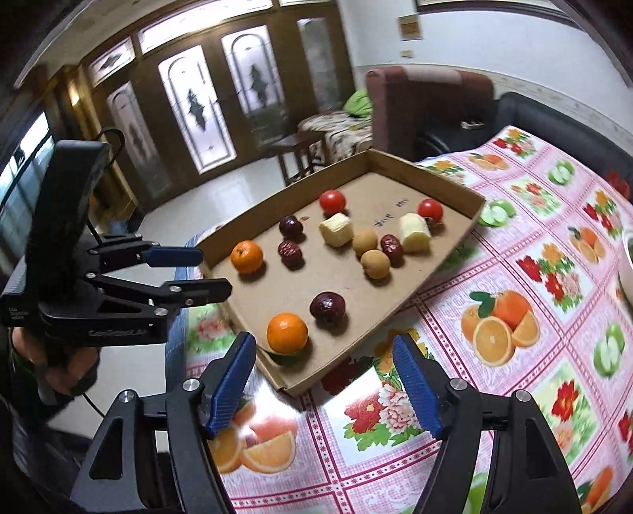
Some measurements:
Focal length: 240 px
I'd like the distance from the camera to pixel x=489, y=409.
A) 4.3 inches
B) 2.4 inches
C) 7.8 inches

B

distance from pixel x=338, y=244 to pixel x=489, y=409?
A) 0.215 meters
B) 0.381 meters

A

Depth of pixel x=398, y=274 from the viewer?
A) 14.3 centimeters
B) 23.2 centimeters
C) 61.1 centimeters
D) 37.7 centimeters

B

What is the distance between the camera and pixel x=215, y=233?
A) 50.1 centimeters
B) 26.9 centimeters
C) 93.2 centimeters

B

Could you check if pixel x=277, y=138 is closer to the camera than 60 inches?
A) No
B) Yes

A

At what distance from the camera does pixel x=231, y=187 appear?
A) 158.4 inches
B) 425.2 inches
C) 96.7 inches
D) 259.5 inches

C

